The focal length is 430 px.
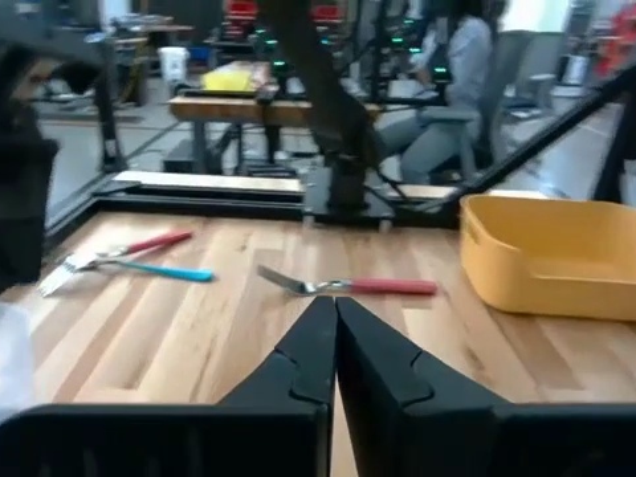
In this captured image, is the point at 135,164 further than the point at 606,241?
Yes

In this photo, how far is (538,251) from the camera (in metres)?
0.539

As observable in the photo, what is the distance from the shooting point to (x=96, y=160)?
355.7 centimetres

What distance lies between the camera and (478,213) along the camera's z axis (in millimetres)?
523

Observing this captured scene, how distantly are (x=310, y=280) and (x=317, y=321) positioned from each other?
398 mm

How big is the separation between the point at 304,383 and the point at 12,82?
21.1 cm

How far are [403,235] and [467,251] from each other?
0.408 feet

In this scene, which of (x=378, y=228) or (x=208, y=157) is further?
(x=208, y=157)

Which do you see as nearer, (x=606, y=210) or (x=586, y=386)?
(x=586, y=386)

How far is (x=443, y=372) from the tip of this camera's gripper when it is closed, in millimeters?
45

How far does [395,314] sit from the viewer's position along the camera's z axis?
432 mm

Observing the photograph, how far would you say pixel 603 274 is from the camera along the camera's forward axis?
1.665 ft

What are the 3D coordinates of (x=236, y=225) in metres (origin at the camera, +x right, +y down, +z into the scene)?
(-0.116, -0.018, 0.602)

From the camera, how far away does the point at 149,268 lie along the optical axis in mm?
477

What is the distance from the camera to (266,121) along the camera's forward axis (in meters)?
1.637

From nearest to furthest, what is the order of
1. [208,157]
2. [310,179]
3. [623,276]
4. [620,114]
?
[623,276] → [620,114] → [310,179] → [208,157]

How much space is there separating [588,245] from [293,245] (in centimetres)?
35.8

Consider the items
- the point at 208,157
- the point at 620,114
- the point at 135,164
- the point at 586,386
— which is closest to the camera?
the point at 586,386

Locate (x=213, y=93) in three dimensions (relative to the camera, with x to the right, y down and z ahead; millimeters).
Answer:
(-416, -577, 1691)

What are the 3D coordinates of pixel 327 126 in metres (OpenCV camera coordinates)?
(0.012, -0.141, 0.543)

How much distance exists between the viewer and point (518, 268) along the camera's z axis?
16.10 inches

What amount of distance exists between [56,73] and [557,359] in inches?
16.77

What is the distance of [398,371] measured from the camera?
0.067 metres

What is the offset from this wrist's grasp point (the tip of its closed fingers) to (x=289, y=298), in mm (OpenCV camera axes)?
(-35, 43, 339)

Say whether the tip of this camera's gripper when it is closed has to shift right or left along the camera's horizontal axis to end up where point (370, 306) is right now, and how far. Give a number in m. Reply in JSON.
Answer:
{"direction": "right", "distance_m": 0.048}

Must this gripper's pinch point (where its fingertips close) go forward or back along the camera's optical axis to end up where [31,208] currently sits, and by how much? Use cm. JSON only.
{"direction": "forward", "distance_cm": 11.5}

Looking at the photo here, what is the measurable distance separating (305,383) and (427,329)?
0.374 metres
